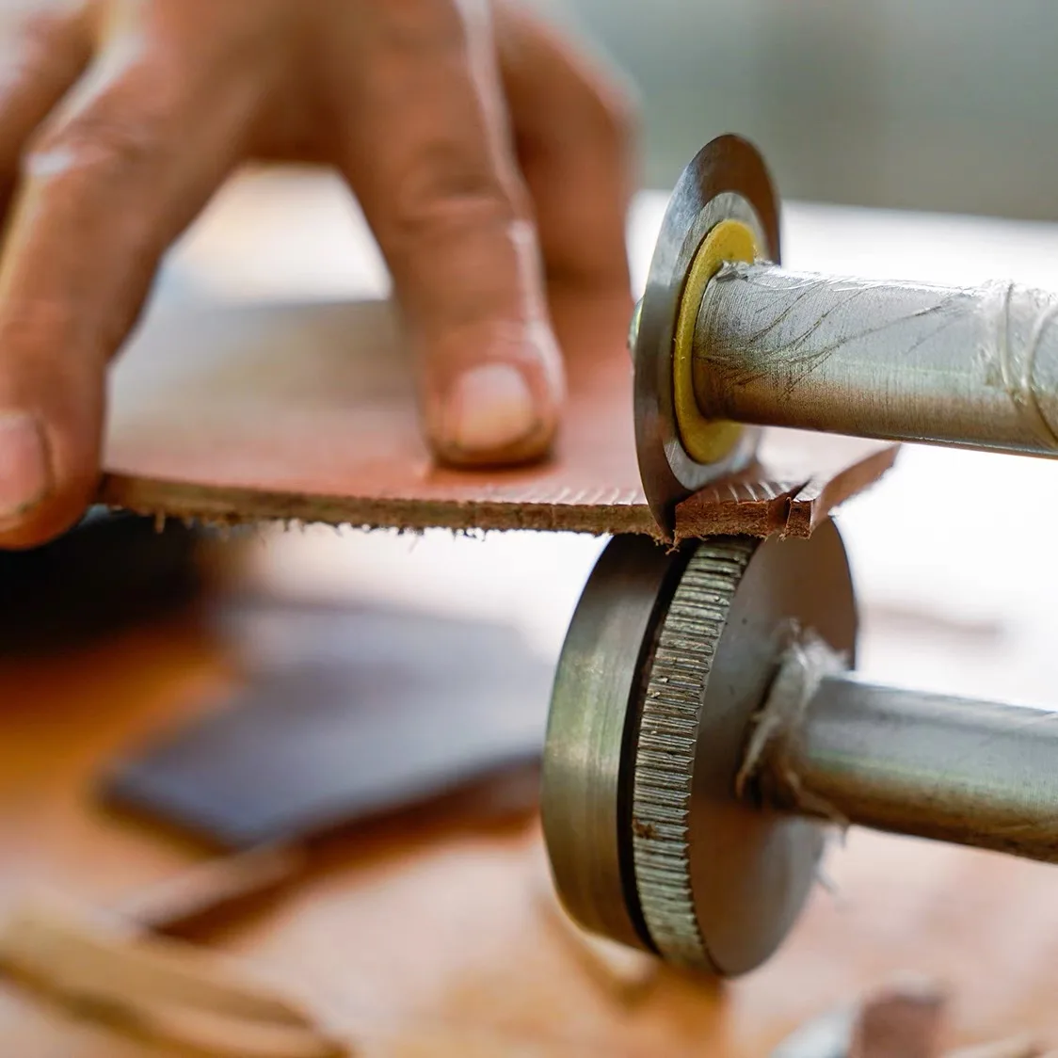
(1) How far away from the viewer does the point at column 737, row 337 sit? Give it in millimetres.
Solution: 247
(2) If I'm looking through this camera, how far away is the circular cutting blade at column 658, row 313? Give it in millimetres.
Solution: 241
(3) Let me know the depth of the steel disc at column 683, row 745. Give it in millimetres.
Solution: 255
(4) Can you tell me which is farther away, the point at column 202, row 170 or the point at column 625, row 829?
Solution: point at column 202, row 170
